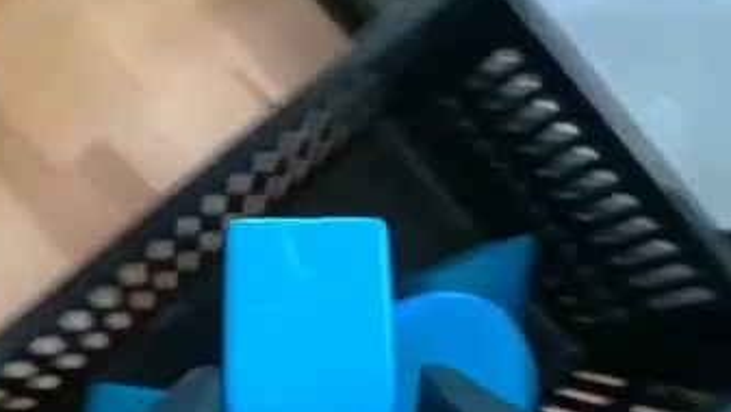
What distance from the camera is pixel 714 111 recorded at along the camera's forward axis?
1363mm

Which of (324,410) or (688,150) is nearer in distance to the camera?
(324,410)

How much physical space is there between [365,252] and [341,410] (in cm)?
2.2

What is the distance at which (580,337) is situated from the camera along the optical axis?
20.0cm

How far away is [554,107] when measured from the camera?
165 mm

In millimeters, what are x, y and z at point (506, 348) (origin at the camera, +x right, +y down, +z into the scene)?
(25, 27, 133)

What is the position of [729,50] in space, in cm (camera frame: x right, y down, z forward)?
(64.4, -27.2, 140.4)

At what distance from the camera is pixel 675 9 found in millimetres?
1380

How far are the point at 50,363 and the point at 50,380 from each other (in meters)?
0.013

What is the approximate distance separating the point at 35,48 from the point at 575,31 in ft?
4.035

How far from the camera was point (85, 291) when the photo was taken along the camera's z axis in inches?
4.62

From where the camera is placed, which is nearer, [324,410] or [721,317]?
[324,410]

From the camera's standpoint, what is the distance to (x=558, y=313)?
0.200 metres

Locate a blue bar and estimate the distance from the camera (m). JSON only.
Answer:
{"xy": [309, 317], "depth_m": 0.094}

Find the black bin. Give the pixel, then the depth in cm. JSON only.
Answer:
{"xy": [595, 165], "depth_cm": 16.7}

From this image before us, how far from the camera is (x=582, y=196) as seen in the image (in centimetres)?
17.3

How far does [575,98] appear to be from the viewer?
0.526 ft

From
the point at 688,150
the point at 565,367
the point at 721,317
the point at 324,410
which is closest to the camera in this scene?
the point at 324,410
